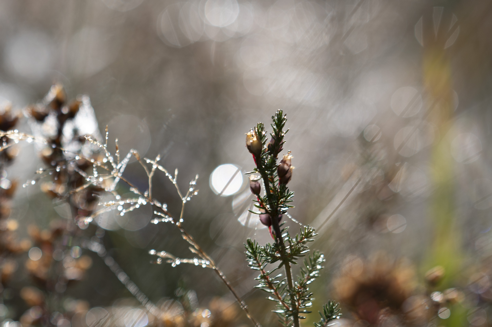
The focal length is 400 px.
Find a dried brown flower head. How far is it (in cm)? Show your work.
Pixel: (375, 287)
Edges: (334, 287), (414, 287)
Size in the image = 414 − 334 = 80 px
True size ≈ 2.8 cm
Depth = focal length × true size / size in the image = 400 × 2.8 / 80 = 14.0 cm
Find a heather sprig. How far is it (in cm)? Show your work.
Pixel: (280, 234)
Edges: (262, 123), (297, 325)
Size in the image = √((297 − 262)² + (325 − 123)²) = 205 px
True size ≈ 4.4 cm
Depth = focal length × true size / size in the image = 400 × 4.4 / 205 = 8.6 cm
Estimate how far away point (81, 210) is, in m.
0.14
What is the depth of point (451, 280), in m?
0.16
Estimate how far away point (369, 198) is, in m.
0.19
